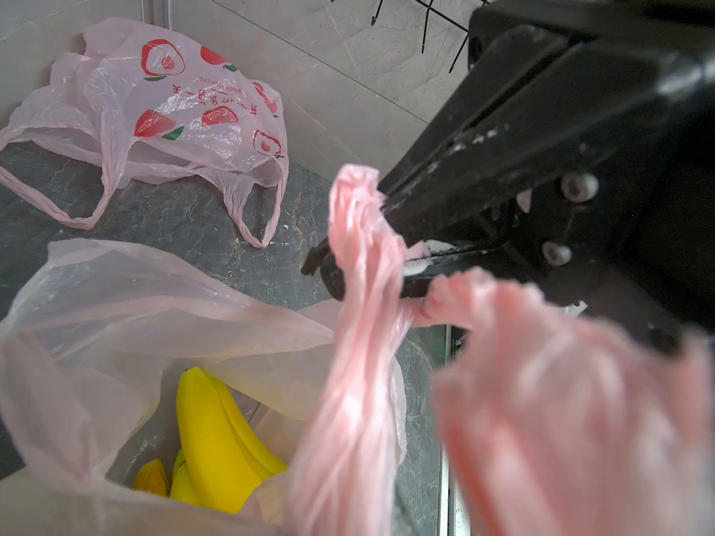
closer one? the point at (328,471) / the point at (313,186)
point at (328,471)

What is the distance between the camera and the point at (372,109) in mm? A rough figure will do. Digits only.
599

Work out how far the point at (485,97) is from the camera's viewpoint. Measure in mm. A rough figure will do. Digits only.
70

